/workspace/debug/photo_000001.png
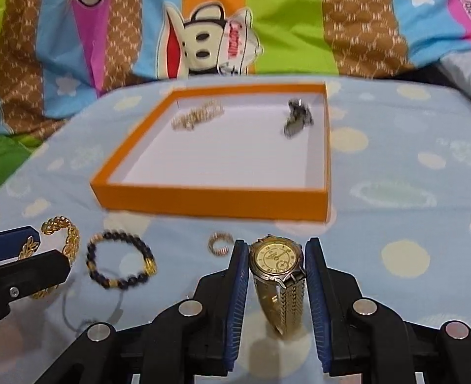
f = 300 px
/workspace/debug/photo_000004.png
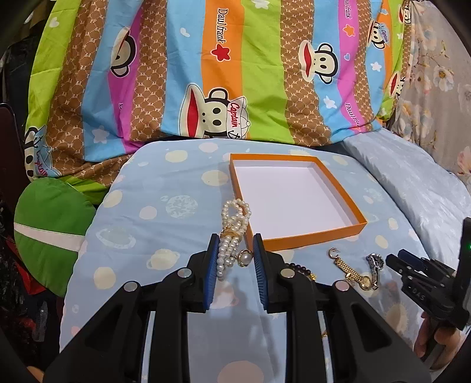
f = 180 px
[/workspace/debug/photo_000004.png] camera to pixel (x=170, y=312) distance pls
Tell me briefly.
2.0 inches, roughly.

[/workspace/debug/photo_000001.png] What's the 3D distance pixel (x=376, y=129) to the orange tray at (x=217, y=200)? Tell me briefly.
approx 7.8 inches

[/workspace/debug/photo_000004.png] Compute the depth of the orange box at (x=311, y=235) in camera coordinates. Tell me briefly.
About 8.9 inches from the camera.

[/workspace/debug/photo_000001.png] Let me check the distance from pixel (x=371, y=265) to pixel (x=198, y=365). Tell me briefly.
Straight line: 6.0 inches.

